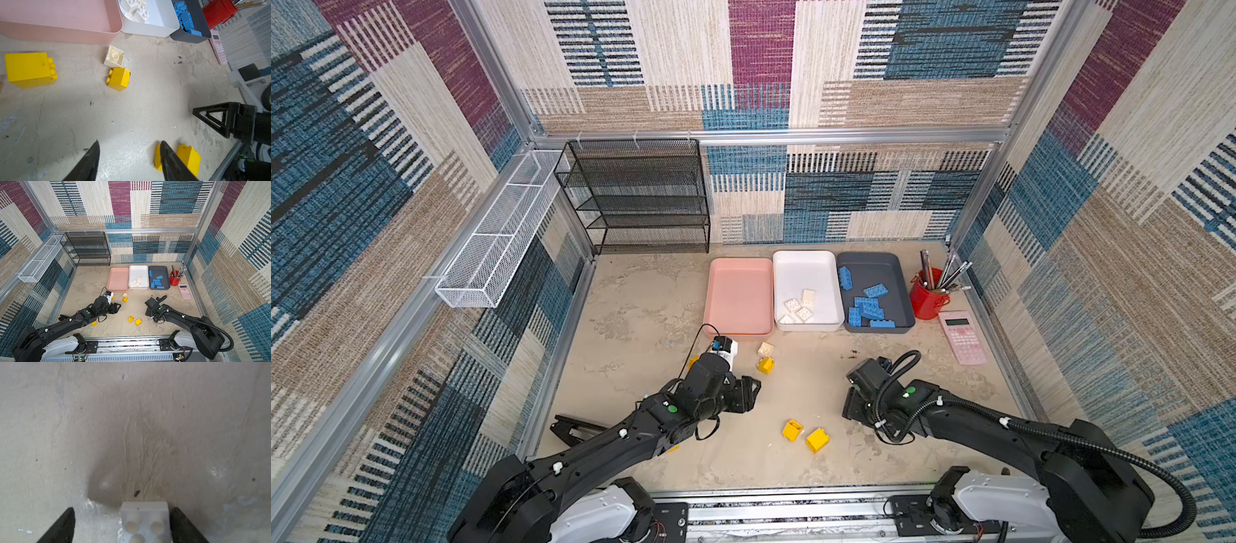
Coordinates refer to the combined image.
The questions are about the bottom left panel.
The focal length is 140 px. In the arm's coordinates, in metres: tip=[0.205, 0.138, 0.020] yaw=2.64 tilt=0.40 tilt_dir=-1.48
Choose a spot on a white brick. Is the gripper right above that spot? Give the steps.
White brick: pixel (145, 527)
Where the gripper would land: (121, 519)
Offset right in the image ≈ 0.016 m
Offset up in the image ≈ -0.003 m
Image right, in the arm's axes = (cos(yaw), sin(yaw)) = (cos(2.64), sin(2.64)) = (-0.877, 0.481)
Image up, in the arm's axes = (-sin(yaw), cos(yaw)) = (-0.481, -0.877)
Move = offset right * image right + offset up * image up = 0.016 * (-0.877, 0.481) + (-0.003) * (-0.481, -0.877) = (-0.013, 0.010) m
Goal = tip + move = (0.205, 0.138) + (-0.013, 0.010) = (0.192, 0.148) m
Length of the move = sqrt((-0.013)^2 + 0.010^2) = 0.016 m
Lined up (within 0.02 m)? 0.016 < 0.02, so yes
